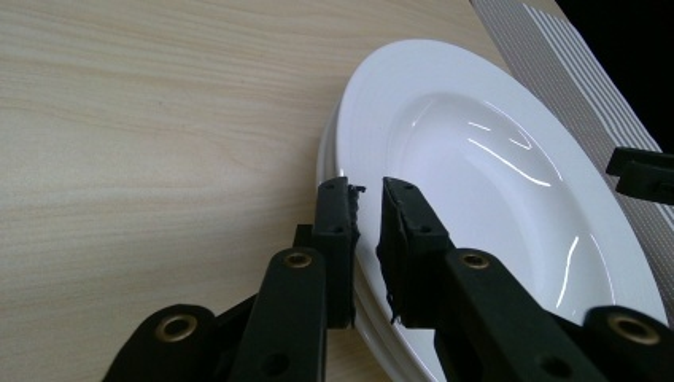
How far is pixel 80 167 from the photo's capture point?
13.7 centimetres

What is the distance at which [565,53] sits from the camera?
1.631 ft

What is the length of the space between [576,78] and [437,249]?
0.531 m

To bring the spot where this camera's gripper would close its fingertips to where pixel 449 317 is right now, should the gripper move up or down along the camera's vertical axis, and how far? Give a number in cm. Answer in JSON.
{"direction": "down", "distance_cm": 2.0}

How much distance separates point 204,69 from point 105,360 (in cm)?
14.2

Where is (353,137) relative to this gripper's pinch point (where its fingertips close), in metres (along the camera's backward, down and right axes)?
(-0.032, -0.029, -0.003)

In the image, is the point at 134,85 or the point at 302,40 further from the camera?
the point at 302,40

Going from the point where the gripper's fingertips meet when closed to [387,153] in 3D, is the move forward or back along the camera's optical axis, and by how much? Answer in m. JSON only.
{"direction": "forward", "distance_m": 0.052}

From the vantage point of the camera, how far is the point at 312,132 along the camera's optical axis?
0.202 m

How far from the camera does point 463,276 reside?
0.066 metres

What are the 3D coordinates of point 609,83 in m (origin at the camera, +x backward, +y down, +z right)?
(-0.527, -0.165, 0.424)

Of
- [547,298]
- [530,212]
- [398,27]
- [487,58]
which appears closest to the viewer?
[547,298]

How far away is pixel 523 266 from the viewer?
21.0 cm

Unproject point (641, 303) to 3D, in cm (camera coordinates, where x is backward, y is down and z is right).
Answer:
(-19.7, 6.5, 17.7)

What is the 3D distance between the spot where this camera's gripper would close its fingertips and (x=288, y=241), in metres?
0.064

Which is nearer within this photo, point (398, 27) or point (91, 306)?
point (91, 306)

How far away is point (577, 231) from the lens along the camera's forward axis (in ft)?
0.716

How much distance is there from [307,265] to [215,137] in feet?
0.397

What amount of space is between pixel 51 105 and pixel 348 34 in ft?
0.640

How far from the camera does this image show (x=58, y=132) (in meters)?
0.138

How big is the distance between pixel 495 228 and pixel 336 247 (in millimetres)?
168

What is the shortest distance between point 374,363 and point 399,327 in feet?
0.244

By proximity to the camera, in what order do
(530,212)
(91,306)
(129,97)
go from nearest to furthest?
(91,306)
(129,97)
(530,212)

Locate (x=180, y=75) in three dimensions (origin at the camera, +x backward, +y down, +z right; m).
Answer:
(-0.176, -0.059, -0.080)

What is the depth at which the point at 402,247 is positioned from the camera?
0.080 m

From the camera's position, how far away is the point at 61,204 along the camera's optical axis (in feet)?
0.421

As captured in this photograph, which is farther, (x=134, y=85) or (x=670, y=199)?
(x=670, y=199)
